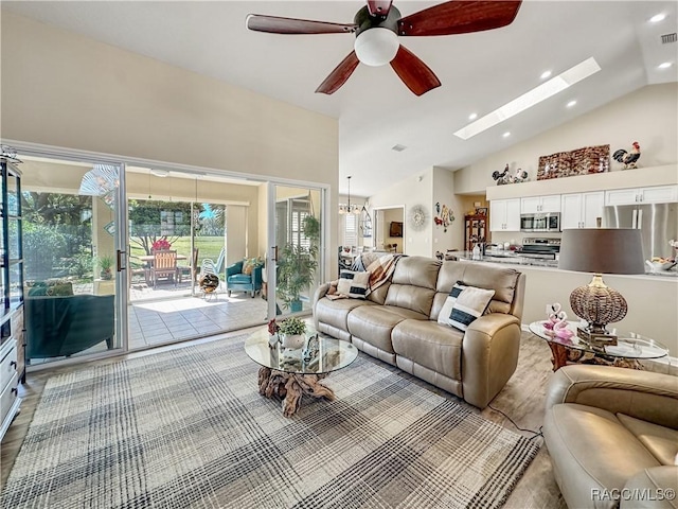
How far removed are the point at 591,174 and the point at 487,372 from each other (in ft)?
18.7

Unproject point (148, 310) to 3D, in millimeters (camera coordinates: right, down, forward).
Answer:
(-3384, 990, 5402)

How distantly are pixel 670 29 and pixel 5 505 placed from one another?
7.19m

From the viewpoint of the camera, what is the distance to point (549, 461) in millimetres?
1839

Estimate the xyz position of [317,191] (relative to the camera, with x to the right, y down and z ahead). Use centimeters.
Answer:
(-36, -105, 505)

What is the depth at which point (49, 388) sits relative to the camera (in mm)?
2611

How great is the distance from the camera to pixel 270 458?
1.84m

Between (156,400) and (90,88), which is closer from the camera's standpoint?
(156,400)

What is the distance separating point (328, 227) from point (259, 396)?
3.09 m

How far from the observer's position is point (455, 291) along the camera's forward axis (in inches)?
119

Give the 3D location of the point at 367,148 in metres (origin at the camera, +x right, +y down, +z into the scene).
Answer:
(0.59, -2.22, 6.38)

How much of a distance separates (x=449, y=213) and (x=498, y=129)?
8.63 feet

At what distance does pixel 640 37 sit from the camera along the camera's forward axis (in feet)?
12.8

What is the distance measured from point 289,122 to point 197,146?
1420 millimetres

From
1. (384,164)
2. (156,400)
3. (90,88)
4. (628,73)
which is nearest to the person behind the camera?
(156,400)

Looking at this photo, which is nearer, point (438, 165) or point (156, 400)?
point (156, 400)

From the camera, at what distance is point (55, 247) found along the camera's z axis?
313 centimetres

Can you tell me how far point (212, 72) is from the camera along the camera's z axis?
142 inches

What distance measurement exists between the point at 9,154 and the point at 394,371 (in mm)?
3671

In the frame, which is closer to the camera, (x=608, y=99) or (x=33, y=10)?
(x=33, y=10)

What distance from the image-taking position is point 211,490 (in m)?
1.61

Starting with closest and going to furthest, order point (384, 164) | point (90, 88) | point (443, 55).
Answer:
1. point (90, 88)
2. point (443, 55)
3. point (384, 164)

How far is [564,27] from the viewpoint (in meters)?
3.41
